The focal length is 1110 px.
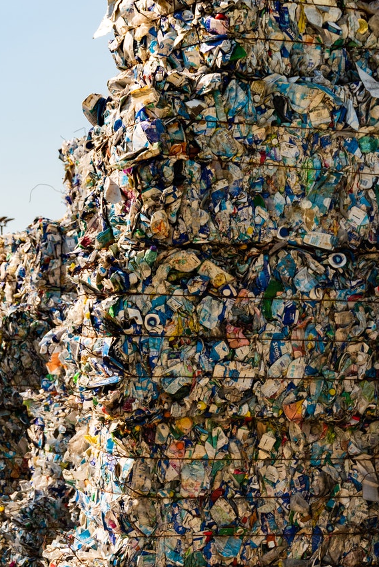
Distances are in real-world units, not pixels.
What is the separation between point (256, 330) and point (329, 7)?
186 centimetres

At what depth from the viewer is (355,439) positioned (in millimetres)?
6280

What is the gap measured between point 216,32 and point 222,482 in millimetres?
2427

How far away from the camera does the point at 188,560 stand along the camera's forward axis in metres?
5.87

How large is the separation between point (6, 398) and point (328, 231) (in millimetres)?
5195

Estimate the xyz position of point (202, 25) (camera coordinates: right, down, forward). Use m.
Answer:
(0.07, -1.39, 6.03)

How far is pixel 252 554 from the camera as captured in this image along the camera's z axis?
5.99 meters

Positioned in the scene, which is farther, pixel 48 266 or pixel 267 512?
pixel 48 266

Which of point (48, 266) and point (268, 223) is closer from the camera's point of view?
point (268, 223)

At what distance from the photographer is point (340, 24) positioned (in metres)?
6.35

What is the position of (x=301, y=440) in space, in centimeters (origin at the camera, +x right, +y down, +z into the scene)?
(62, 88, 617)

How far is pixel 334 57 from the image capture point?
633cm

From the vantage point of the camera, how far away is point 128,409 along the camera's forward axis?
5.82 meters

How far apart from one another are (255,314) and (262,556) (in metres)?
1.32

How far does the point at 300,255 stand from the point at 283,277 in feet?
0.52

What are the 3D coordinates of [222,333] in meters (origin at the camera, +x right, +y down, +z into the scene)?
(0.18, 0.27, 6.01)

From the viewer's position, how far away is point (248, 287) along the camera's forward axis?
6060mm

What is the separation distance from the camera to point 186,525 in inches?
232

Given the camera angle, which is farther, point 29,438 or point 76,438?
point 29,438

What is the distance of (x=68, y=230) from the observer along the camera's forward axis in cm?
946

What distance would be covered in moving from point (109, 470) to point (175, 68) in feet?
7.21
